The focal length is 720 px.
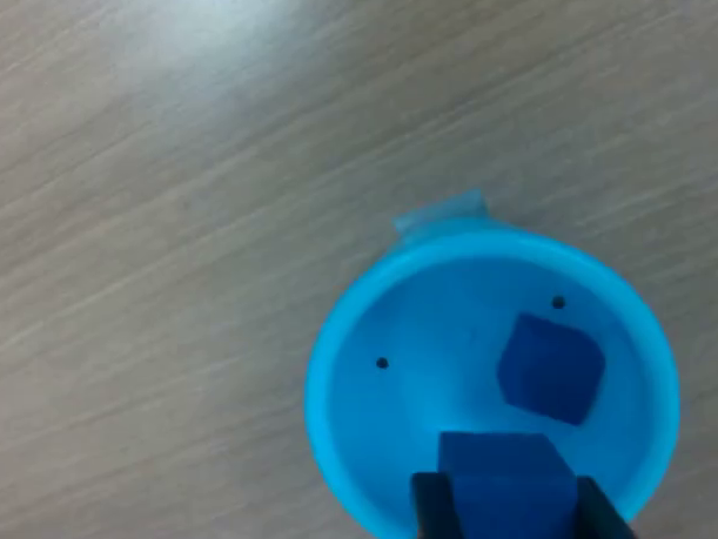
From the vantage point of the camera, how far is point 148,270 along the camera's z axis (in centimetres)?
27.2

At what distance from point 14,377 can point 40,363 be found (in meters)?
0.01

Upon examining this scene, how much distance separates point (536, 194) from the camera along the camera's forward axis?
254 millimetres

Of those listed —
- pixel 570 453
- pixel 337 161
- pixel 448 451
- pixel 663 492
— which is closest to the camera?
pixel 448 451

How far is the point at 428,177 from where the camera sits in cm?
25.5

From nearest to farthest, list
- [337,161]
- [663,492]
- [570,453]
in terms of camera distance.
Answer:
1. [570,453]
2. [337,161]
3. [663,492]

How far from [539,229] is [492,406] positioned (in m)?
0.07

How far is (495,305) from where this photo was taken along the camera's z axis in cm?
25.8

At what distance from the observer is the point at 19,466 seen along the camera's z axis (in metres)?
0.30

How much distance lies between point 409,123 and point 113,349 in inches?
5.62

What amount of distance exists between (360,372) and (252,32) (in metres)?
0.12

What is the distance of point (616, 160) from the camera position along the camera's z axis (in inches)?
9.80

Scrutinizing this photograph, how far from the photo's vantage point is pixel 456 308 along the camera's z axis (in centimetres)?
25.9

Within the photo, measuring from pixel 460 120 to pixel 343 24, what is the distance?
5.1cm

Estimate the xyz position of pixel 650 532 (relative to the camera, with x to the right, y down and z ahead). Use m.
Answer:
(0.113, 0.102, 0.281)

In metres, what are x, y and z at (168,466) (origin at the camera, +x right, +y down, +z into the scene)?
(-0.077, 0.079, 0.291)

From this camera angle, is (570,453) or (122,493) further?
(122,493)

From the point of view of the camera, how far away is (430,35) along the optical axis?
0.24m

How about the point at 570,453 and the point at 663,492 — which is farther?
the point at 663,492

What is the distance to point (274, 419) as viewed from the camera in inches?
11.12

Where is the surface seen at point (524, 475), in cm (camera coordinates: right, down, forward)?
(3.3, 4.1, 14.3)

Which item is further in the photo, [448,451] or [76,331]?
[76,331]

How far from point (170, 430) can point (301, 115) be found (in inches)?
5.30
